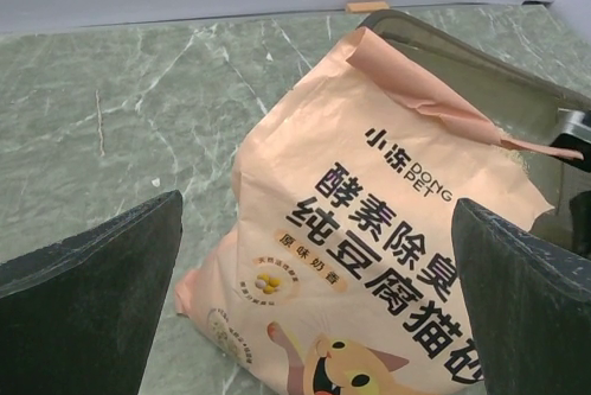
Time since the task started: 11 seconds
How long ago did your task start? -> 11 seconds ago
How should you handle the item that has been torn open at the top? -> Keep it upright so nothing spills.
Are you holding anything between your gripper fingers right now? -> No, my fingers are open and don't appear to be gripping anything.
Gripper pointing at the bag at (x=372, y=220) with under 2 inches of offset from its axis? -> no
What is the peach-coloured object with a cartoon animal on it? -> It's a bag of tofu cat litter, going by its Chinese label.
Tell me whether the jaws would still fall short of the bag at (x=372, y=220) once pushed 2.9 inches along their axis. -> no
